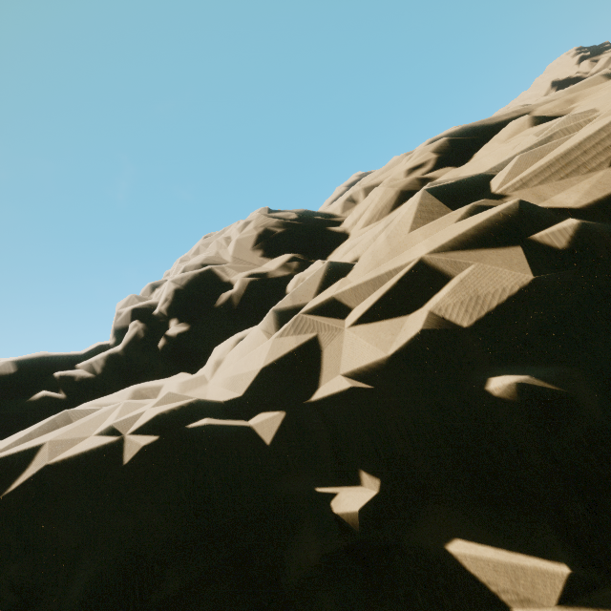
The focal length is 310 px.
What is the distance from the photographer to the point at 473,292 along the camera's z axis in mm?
2889

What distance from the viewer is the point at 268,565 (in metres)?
3.46

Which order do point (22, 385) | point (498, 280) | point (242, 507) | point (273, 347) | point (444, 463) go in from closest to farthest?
point (498, 280)
point (444, 463)
point (242, 507)
point (273, 347)
point (22, 385)

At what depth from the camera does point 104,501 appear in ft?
10.4

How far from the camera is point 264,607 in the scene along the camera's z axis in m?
3.39

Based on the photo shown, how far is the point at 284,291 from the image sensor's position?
8578 millimetres

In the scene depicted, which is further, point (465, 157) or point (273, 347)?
point (465, 157)

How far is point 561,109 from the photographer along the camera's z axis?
9.05m

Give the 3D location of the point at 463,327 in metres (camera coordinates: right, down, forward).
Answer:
(1.50, 0.21, 2.89)

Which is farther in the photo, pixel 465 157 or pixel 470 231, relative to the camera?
pixel 465 157

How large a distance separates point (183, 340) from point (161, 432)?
6.05 m

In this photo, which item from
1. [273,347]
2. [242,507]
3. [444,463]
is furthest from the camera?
[273,347]

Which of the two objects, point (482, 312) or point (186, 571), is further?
point (186, 571)

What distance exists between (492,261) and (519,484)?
1969 millimetres

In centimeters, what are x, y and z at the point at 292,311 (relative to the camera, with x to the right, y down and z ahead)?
(-21, 10, 489)

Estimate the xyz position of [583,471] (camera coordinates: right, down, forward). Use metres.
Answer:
(2.16, 1.28, 2.37)

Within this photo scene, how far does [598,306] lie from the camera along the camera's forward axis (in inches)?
102

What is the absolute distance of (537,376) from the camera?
7.76 ft

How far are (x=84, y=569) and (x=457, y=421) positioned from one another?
386cm

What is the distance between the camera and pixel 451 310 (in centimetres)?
300

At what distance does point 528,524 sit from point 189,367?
815cm

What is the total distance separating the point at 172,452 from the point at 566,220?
4.64 metres

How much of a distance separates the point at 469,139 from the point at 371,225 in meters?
4.46
